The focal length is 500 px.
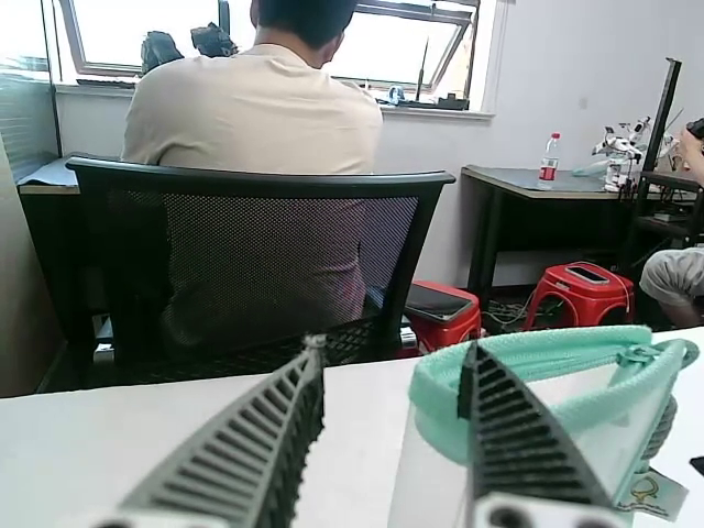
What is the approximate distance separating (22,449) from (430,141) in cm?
195.4

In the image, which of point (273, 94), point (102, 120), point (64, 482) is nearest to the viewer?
point (64, 482)

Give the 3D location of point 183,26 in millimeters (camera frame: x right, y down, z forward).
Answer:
(-573, -807, 1689)

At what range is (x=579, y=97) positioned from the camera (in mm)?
2201

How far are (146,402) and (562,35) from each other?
2257mm

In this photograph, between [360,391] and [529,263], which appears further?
[529,263]

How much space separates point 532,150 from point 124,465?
7.255ft

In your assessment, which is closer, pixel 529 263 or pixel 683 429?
pixel 683 429

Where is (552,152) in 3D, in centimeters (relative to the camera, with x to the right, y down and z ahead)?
(78.0, -44.0, 194.2)

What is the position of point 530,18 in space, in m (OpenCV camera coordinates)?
(0.732, -1.015, 2.048)

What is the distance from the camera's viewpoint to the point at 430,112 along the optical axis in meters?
2.07

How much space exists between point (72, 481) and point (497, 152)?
84.05 inches

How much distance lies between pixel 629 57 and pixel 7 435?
2555 millimetres

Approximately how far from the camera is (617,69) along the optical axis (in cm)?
219.3

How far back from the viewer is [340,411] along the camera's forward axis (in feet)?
1.39

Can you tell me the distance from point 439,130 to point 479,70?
0.978 ft

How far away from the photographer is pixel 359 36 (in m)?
2.00

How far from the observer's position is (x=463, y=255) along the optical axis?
89.19 inches

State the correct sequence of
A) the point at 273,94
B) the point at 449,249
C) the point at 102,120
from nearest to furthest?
the point at 273,94 → the point at 102,120 → the point at 449,249

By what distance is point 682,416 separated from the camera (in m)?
0.42

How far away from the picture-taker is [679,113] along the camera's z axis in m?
2.33

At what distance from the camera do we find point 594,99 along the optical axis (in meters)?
2.22

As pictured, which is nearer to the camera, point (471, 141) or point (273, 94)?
point (273, 94)
